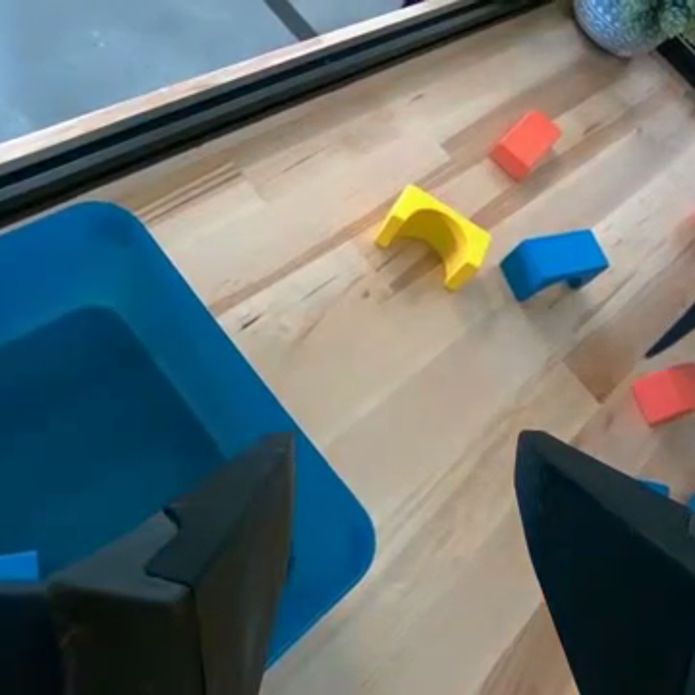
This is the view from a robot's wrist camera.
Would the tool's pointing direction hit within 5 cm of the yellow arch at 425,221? yes
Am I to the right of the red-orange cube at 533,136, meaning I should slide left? no
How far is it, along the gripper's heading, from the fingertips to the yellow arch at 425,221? approx. 29.2 cm
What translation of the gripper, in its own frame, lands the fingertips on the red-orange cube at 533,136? 11.8 cm to the right, then 4.9 cm up, then 39.4 cm forward
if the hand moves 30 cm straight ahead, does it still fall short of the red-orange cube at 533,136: yes
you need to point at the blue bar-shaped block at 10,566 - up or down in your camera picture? down
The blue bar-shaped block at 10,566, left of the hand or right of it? left
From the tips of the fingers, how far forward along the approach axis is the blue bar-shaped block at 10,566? approx. 8.9 cm
